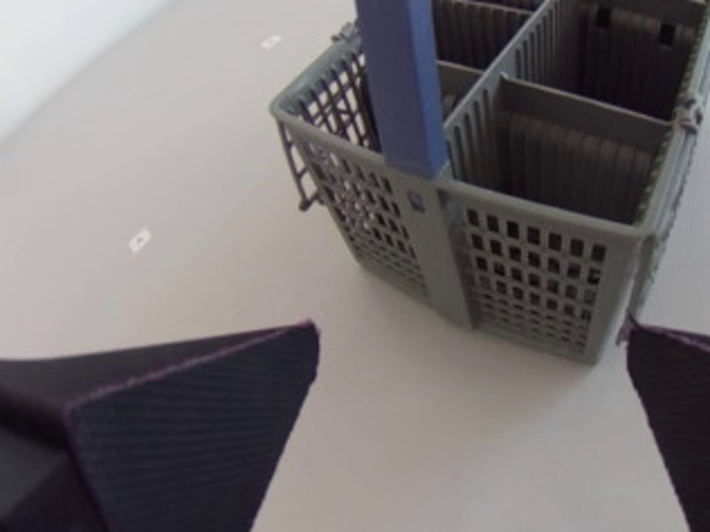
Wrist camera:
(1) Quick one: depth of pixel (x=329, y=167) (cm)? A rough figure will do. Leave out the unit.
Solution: 21
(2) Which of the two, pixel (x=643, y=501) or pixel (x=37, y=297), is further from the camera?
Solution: pixel (x=37, y=297)
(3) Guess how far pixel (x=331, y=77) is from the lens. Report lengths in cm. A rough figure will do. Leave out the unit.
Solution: 22
